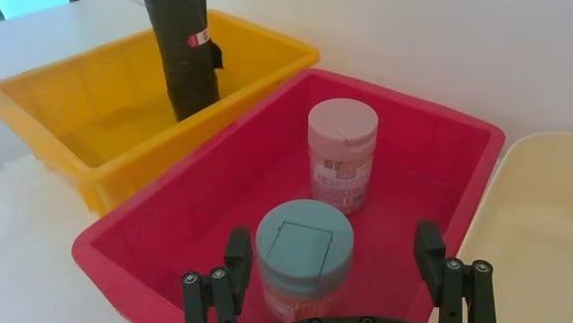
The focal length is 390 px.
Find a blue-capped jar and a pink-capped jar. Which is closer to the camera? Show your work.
Blue-capped jar: at (305, 257), depth ≈ 18.4 cm
Pink-capped jar: at (343, 154), depth ≈ 26.1 cm
Comparison: 18.4 < 26.1
Answer: blue-capped jar
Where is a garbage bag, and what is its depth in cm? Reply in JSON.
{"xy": [180, 28], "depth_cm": 31.9}
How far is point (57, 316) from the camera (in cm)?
24.6
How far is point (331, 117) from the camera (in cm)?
26.9
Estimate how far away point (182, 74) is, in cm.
34.5
